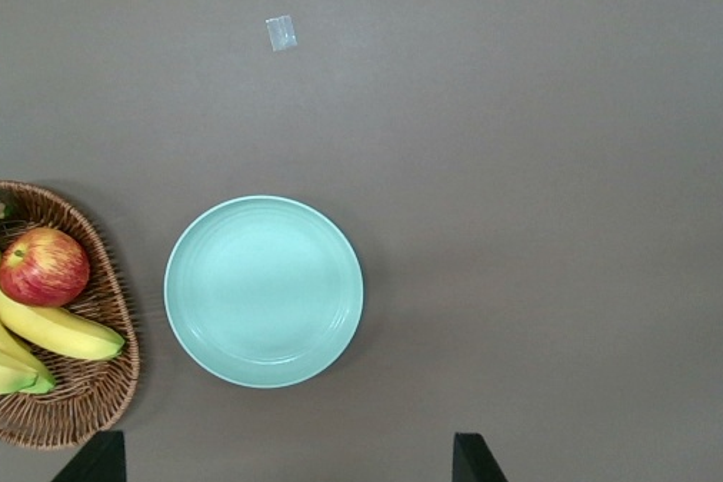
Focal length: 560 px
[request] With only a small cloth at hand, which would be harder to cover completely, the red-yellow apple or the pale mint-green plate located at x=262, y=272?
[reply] The pale mint-green plate
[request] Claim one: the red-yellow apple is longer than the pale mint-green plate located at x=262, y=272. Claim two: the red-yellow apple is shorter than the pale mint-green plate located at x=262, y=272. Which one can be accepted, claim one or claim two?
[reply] Claim two
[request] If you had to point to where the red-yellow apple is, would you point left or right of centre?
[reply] Left
